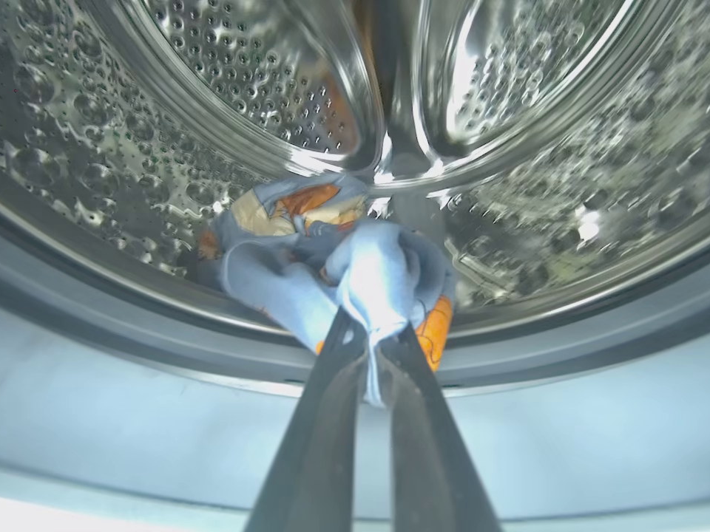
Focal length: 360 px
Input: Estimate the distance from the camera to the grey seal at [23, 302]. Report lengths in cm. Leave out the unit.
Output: 16.3
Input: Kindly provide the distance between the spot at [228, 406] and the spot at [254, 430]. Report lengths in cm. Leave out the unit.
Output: 1.7
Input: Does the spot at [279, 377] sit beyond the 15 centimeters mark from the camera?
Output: Yes.
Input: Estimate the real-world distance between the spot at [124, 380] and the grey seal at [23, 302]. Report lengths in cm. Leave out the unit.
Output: 5.4
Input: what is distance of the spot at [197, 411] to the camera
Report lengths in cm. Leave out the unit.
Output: 18.0
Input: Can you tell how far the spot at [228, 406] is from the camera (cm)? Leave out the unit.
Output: 18.4
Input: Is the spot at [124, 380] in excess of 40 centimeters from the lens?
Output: No.
